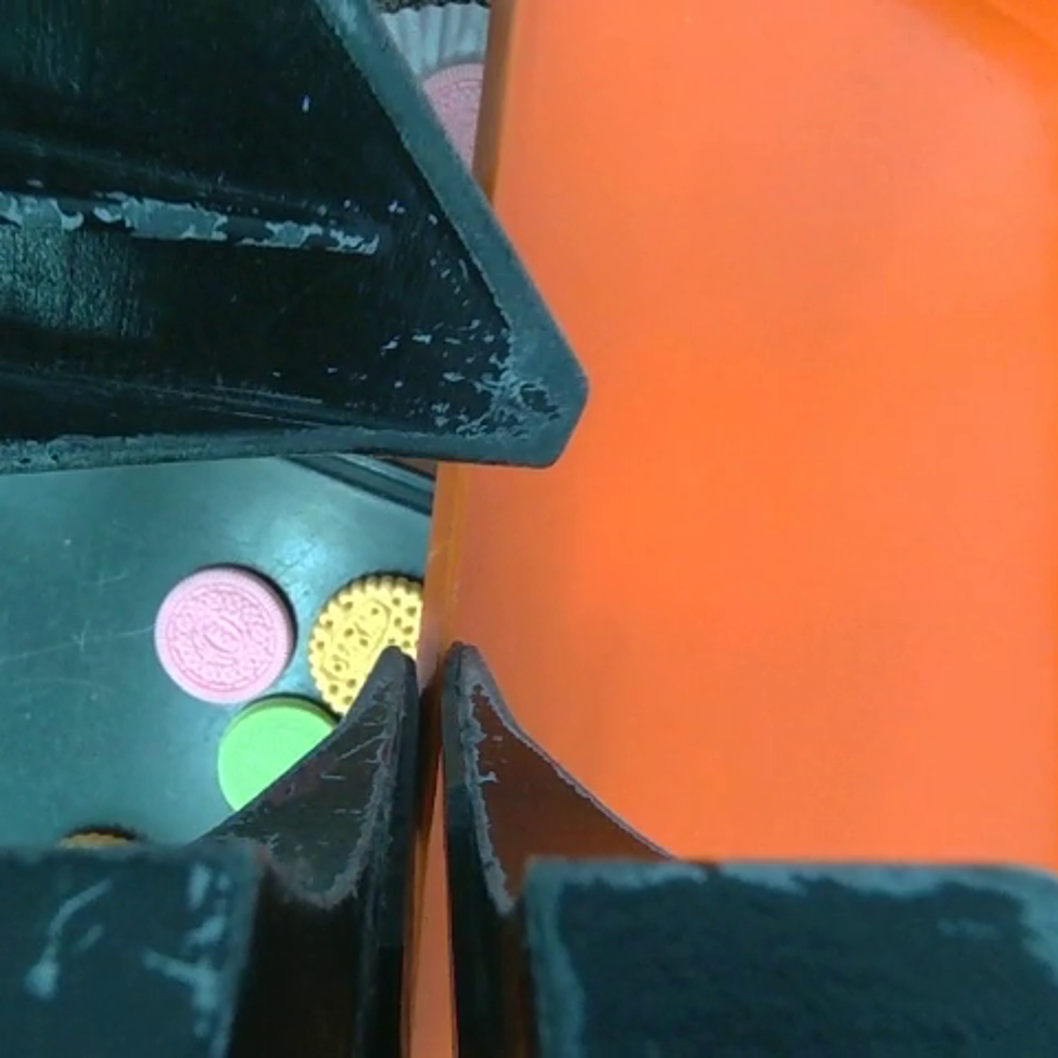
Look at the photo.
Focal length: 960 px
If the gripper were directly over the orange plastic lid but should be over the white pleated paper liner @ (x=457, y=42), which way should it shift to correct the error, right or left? left
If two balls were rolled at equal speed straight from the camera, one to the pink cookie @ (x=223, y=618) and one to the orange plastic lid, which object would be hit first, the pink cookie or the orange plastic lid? the orange plastic lid
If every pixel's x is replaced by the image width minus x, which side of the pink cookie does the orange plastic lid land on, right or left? left
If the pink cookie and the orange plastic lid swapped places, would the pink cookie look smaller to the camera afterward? no
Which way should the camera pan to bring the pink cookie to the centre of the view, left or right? left
